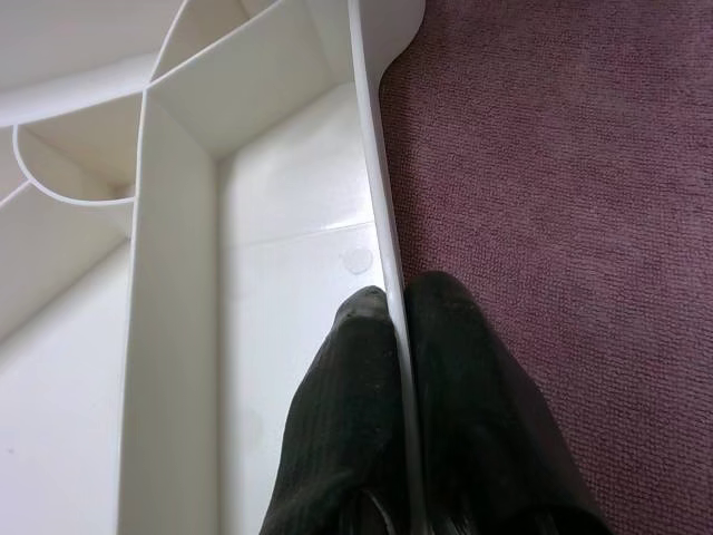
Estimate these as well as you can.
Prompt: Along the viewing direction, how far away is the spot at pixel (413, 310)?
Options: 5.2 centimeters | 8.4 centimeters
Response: 8.4 centimeters

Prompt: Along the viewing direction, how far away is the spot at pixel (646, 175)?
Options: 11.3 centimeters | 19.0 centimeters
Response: 11.3 centimeters

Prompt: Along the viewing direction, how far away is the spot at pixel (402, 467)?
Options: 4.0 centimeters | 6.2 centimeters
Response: 6.2 centimeters

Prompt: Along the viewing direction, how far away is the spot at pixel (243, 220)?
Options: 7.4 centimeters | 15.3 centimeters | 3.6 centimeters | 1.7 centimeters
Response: 15.3 centimeters

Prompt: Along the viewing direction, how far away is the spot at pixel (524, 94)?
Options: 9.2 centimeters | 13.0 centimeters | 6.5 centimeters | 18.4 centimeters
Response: 13.0 centimeters

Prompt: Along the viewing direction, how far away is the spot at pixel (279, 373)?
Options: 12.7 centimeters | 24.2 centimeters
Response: 12.7 centimeters

